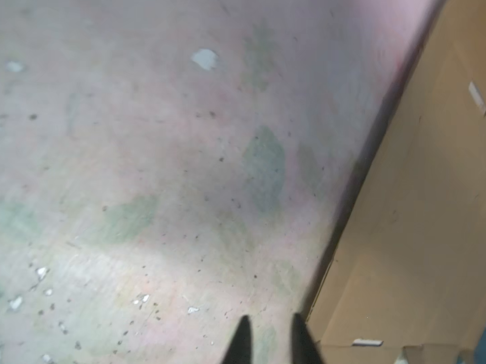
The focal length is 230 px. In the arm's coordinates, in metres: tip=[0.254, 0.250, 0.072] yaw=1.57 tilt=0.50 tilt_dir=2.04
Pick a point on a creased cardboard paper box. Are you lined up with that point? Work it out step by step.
Creased cardboard paper box: pixel (452, 193)
Going straight down, the gripper lands at: (224, 257)
Offset right in the picture ≈ 0.272 m
Offset up in the picture ≈ 0.010 m
Picture right, in the arm's axes = (cos(yaw), sin(yaw)) = (cos(1.57), sin(1.57)) = (0.001, 1.000)
Picture up, in the arm's axes = (-sin(yaw), cos(yaw)) = (-1.000, 0.001)
Move = offset right × picture right + offset up × picture up = 0.272 × (0.001, 1.000) + 0.010 × (-1.000, 0.001) = (-0.010, 0.272) m
Target = tip + move = (0.254, 0.250) + (-0.010, 0.272) = (0.244, 0.522) m
Distance to move = √((-0.010)² + 0.272²) = 0.272 m
Lined up (within 0.02 m)? 0.272 ≥ 0.02, so no
